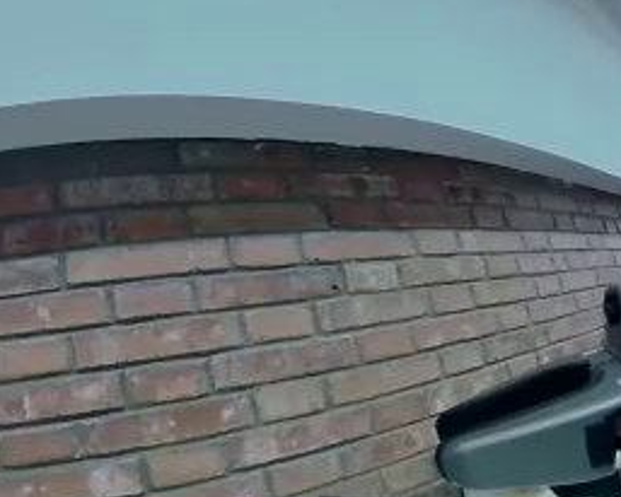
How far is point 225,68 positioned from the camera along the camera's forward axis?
18.62 inches

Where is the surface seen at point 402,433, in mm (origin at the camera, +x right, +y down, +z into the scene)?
(161, 304, 556)

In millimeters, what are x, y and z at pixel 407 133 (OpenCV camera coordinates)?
(166, -200, 635)

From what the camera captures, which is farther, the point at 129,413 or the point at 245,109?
the point at 245,109

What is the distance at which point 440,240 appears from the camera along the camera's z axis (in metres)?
0.73

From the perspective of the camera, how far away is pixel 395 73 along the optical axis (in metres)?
0.61

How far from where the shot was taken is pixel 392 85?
1.953 feet

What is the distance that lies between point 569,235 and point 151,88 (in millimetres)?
1093

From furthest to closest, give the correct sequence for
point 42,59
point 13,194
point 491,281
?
1. point 491,281
2. point 13,194
3. point 42,59

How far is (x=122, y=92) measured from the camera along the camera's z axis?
40.3cm

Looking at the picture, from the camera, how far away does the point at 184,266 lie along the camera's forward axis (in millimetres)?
505

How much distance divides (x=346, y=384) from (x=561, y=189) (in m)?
0.94

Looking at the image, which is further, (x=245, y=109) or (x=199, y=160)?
(x=199, y=160)

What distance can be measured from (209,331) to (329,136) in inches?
14.41

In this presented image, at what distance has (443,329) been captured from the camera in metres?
0.66

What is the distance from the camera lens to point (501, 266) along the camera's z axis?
0.79m

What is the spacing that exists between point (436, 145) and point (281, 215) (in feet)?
1.10

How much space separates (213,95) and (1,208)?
0.34 m

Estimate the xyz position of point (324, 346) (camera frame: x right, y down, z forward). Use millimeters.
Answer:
(24, 150, 551)

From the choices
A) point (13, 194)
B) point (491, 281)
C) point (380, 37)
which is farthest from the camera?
point (491, 281)

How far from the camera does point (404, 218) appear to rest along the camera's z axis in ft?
2.31

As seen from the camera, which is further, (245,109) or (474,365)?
(474,365)

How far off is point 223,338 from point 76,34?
0.46 metres
